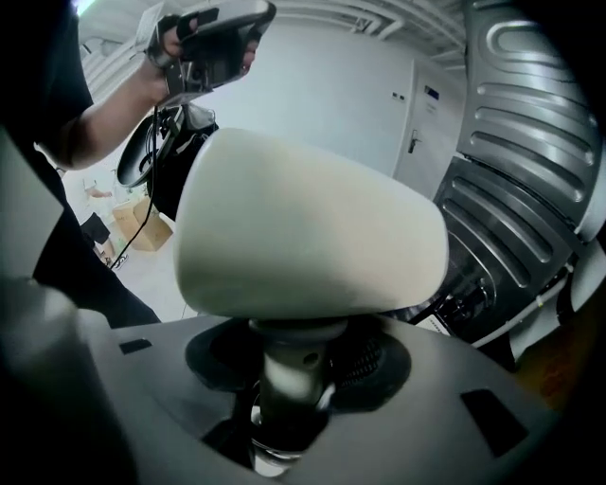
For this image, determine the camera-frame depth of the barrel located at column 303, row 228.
About 5 cm

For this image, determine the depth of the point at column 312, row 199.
About 5 cm

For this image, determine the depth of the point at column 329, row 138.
About 147 cm

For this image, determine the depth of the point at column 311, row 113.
About 130 cm

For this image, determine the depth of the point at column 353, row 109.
About 127 cm

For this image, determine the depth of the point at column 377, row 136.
About 145 cm

